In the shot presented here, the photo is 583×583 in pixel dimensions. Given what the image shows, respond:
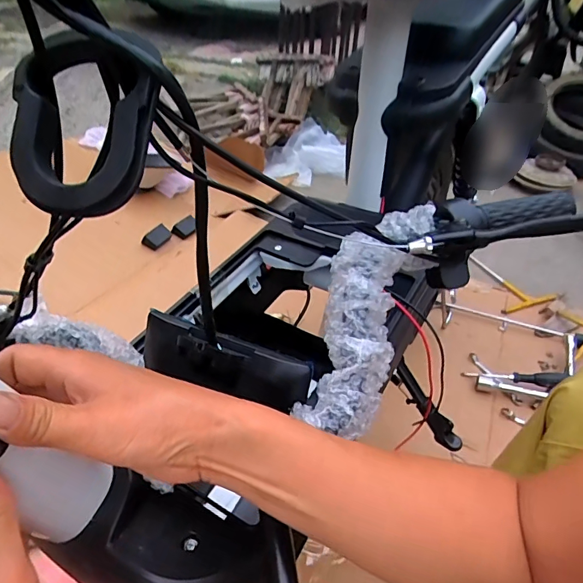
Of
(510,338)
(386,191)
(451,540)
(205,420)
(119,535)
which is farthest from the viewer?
(510,338)

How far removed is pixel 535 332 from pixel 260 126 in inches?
45.73

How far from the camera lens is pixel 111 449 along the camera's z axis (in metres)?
0.221

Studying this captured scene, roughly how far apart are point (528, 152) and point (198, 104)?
52.49 inches

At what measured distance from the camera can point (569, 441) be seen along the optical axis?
311mm

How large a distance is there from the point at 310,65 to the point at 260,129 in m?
0.515

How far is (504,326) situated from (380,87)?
2.348ft

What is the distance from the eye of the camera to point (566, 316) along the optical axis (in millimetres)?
1007

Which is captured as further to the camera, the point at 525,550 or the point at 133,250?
the point at 133,250

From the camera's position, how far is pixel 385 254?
351 mm

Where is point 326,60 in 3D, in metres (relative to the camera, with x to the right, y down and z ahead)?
(0.149, -0.989, 1.879)

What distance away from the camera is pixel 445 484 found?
0.916 ft

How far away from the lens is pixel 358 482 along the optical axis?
0.260 meters

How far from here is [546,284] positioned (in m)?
1.102

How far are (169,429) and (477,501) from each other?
0.196 metres

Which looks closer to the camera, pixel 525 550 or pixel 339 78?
pixel 525 550

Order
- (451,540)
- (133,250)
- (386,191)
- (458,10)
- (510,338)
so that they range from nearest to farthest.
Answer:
(451,540), (458,10), (386,191), (510,338), (133,250)

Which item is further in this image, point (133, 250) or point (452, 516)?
point (133, 250)

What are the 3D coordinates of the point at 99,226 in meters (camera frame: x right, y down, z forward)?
(-0.506, -0.172, 1.152)

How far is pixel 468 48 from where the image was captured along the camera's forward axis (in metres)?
0.732

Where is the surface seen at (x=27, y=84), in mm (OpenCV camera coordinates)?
(-131, -102, 216)

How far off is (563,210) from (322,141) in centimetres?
142.2

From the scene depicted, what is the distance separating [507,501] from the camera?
0.279 metres
